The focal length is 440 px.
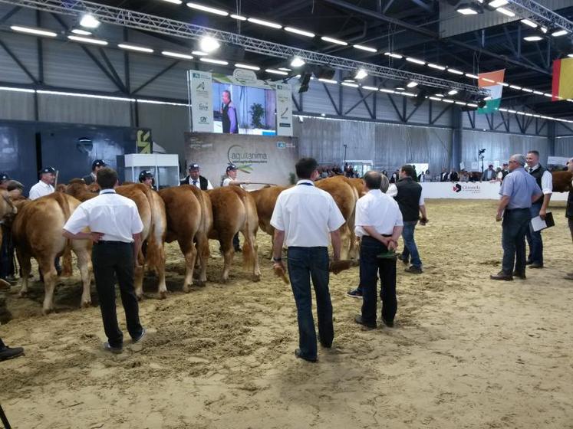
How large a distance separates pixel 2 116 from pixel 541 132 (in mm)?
49299

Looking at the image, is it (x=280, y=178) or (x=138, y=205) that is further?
(x=280, y=178)

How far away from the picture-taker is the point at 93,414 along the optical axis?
3.01 m

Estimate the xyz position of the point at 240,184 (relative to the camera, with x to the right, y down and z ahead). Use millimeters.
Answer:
(-878, -578, 8352)

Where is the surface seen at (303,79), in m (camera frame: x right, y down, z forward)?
(0.84, -6.74, 21.78)

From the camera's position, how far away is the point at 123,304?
428cm

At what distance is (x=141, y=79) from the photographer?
2152cm

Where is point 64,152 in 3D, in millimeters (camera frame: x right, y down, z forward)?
(-7937, -2230, 15617)

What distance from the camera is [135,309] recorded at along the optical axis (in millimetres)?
4309

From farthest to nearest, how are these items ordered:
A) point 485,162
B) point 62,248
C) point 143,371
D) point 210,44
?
point 485,162, point 210,44, point 62,248, point 143,371

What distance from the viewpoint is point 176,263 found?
8.41 m

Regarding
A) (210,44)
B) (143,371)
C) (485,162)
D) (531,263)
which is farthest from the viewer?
(485,162)

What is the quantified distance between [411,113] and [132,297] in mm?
32481

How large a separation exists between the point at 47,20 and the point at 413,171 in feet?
58.9

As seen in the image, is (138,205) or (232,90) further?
(232,90)

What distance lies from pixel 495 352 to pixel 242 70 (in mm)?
17929

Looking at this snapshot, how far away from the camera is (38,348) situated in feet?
13.8

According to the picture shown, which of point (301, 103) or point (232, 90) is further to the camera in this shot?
point (301, 103)

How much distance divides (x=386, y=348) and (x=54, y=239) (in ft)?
13.1

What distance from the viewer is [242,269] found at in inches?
303

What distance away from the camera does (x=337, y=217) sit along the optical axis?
12.7 ft

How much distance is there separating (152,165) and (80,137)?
106 inches

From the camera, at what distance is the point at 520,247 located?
6406 mm
